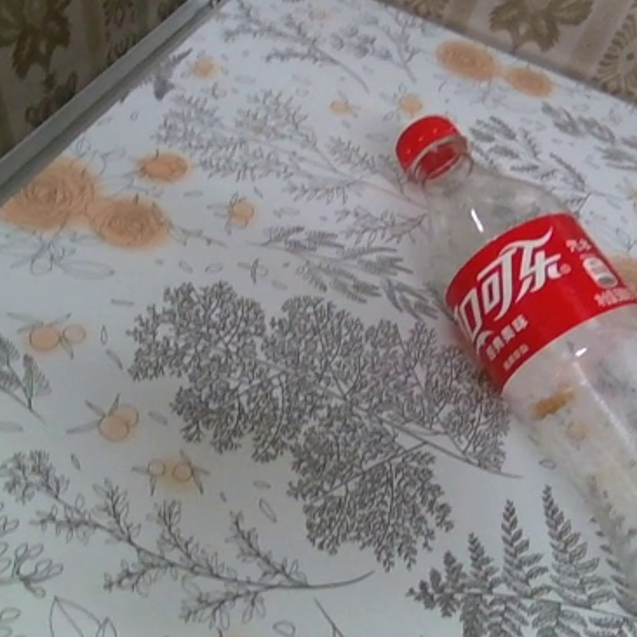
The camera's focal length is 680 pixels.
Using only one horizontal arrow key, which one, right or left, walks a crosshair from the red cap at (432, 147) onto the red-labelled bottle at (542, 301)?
Right.
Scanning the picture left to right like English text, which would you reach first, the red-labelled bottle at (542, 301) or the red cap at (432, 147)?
The red cap.
